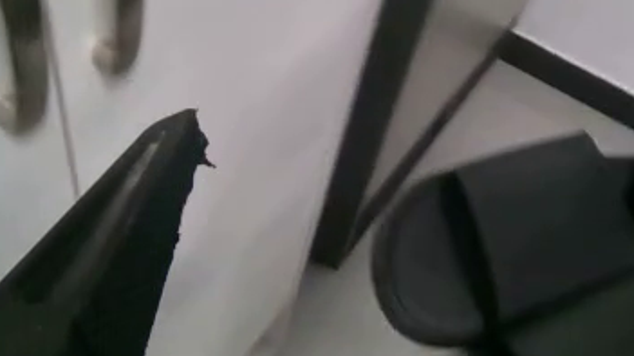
Pixel (x=615, y=58): less than 2000 millimeters from camera? True or false?
Answer: true
Pixel (x=512, y=123): less than 2000 millimeters from camera? True or false?
Answer: true
Pixel (x=159, y=185): less than 230 millimeters from camera? True or false?
Answer: true
Pixel (x=320, y=295): less than 300 millimeters from camera? True or false?
Answer: false
